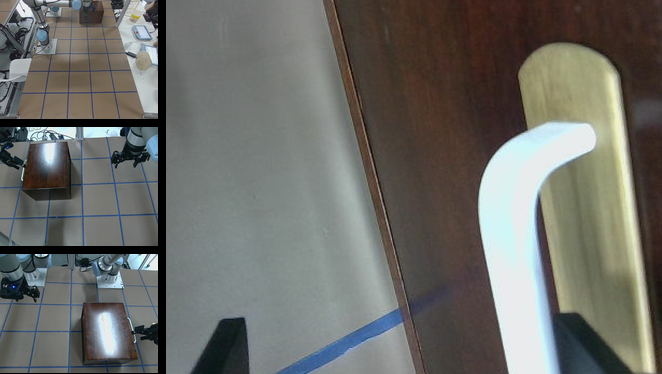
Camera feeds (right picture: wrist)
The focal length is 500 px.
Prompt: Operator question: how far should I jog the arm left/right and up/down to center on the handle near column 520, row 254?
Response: right 3.0 centimeters; up 3.3 centimeters

